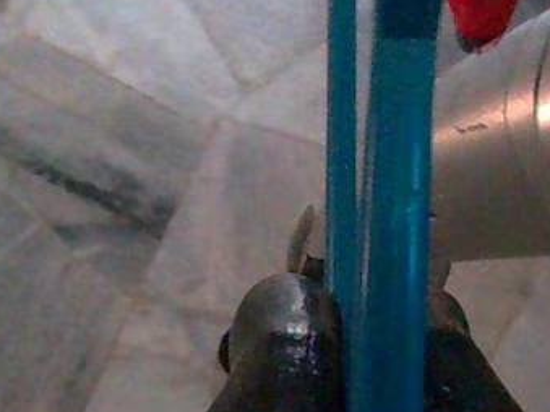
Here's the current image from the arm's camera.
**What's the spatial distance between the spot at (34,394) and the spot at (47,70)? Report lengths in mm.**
~391 mm

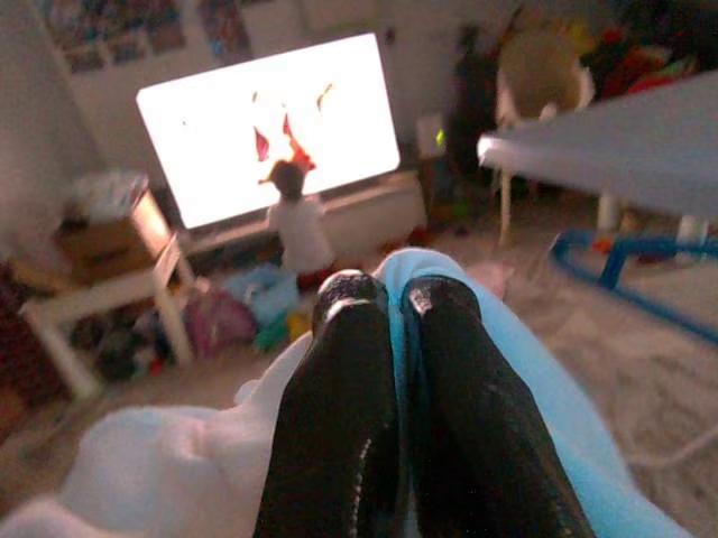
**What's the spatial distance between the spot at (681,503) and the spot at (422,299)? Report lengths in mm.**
~1089 mm

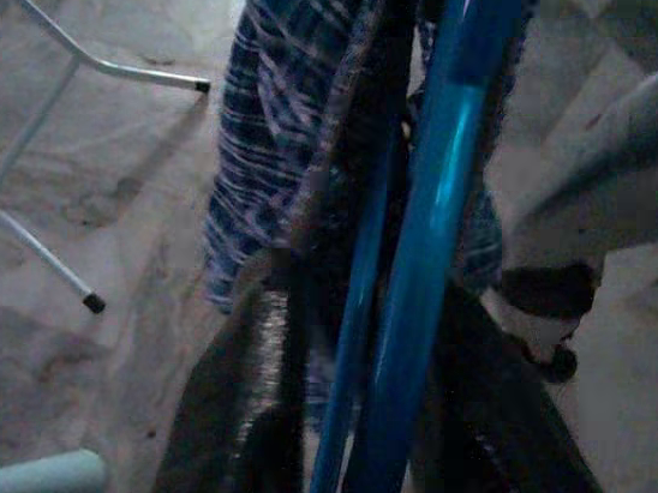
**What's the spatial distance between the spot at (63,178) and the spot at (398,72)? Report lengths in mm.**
~990 mm

